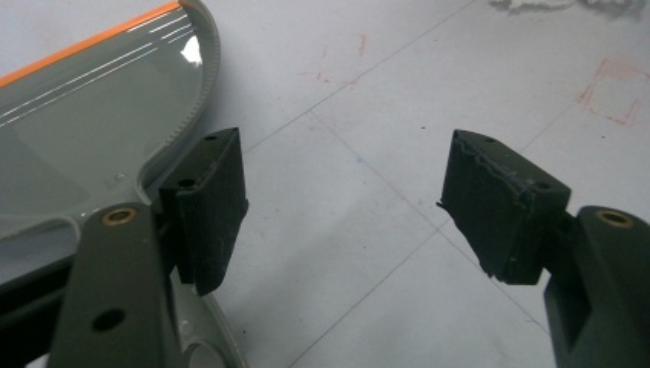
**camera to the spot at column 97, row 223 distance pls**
Close to 0.074 m.

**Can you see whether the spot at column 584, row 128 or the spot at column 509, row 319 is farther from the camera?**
Probably the spot at column 584, row 128.

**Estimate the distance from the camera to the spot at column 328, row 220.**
0.155 m, roughly.

